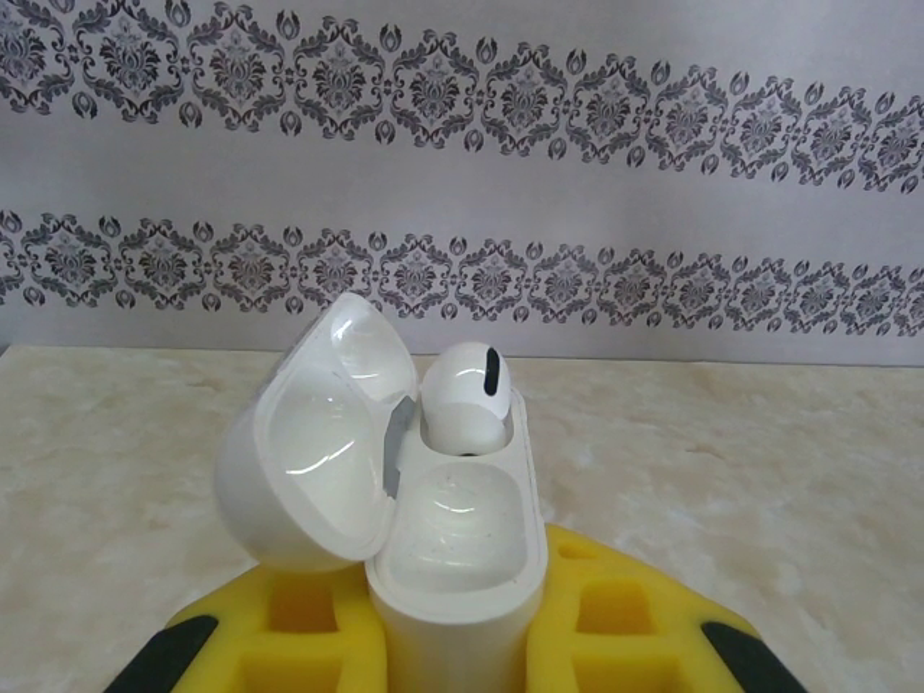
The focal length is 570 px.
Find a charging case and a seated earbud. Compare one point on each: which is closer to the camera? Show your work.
Charging case: at (332, 482), depth ≈ 6.6 cm
Seated earbud: at (467, 383), depth ≈ 9.0 cm
Depths: 6.6 < 9.0
Answer: charging case
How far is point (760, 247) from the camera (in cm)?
46.4
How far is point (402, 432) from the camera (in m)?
0.086
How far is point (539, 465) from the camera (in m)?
0.384
